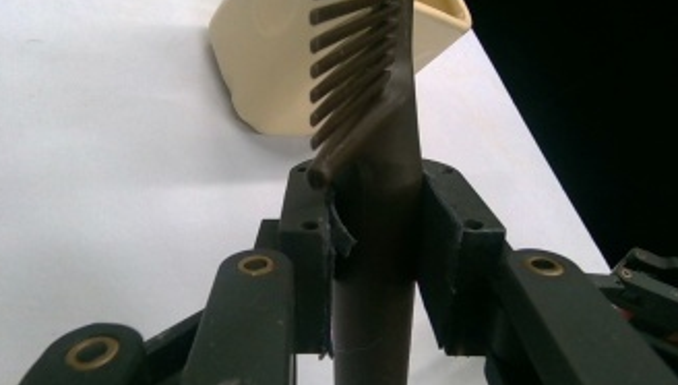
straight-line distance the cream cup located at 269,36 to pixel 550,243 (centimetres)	36.2
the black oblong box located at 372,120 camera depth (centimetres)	Can't see any black oblong box.
